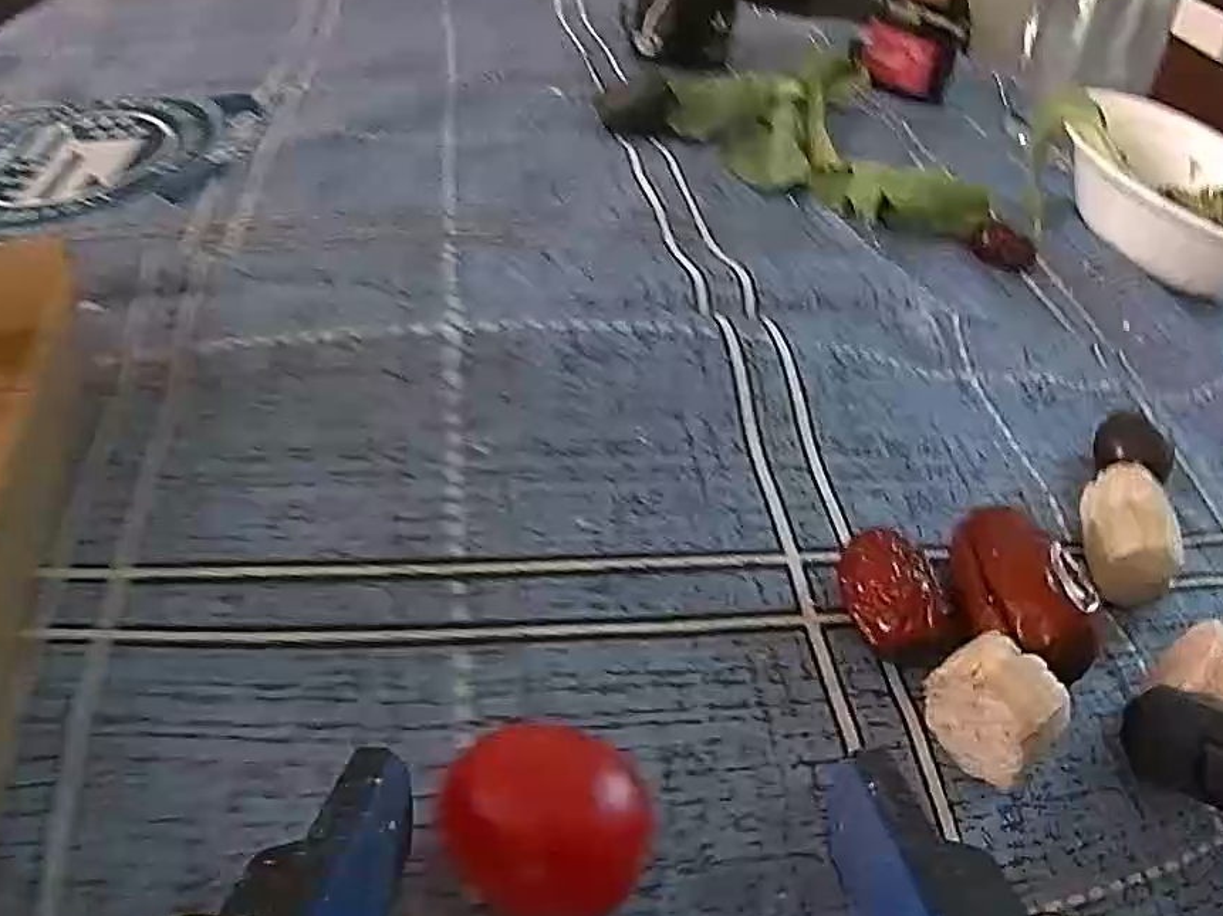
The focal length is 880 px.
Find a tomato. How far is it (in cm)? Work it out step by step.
Pixel: (546, 815)
Opposite edges: (445, 780), (641, 866)
Size in the image = √((641 - 445)² + (866 - 780)²) = 214 px
Real size ≈ 3.0 cm
Depth = focal length × real size / size in the image = 880 × 3.0 / 214 = 12.3 cm
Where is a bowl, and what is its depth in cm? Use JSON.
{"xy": [1200, 259], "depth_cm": 31.8}
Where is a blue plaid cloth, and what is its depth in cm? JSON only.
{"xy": [475, 412], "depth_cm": 20.2}
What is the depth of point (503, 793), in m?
0.12
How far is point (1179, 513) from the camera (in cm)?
22.7
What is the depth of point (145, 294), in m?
0.22
